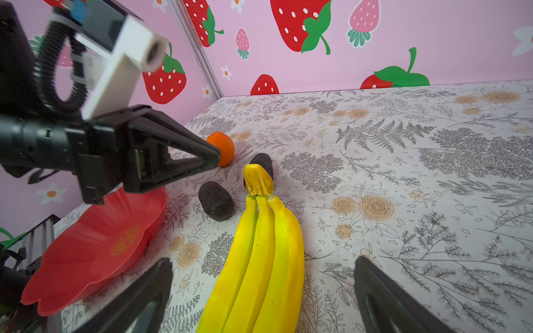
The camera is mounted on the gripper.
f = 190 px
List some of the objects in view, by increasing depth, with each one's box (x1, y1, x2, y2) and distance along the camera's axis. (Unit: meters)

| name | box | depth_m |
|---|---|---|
| yellow banana bunch | [197, 164, 305, 333] | 0.193 |
| red plastic bowl | [21, 188, 168, 316] | 0.396 |

